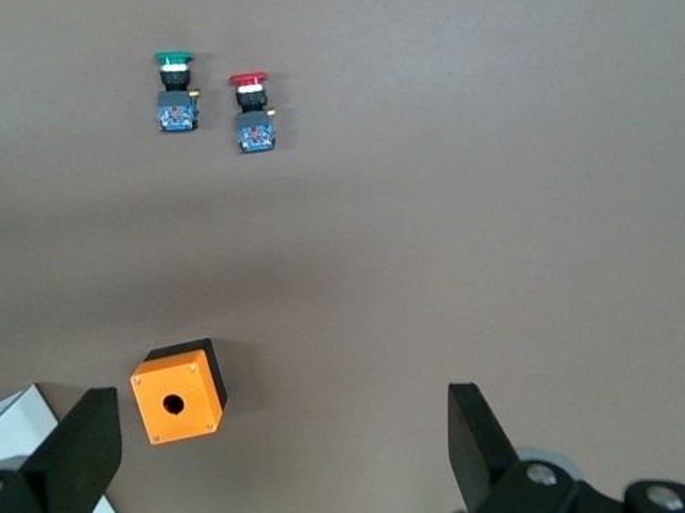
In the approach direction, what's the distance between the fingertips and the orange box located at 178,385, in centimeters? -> 38.8 centimeters or so.
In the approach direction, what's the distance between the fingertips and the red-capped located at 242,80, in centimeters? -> 40.8 centimeters or so.
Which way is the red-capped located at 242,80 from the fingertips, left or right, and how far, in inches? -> From here, 2.5 inches left.
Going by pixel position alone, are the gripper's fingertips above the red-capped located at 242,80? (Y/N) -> N.
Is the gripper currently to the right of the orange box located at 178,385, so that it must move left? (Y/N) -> Y
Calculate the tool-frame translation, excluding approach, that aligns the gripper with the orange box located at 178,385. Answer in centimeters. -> It's 13.1 centimeters left and 18.4 centimeters down in the gripper's frame.
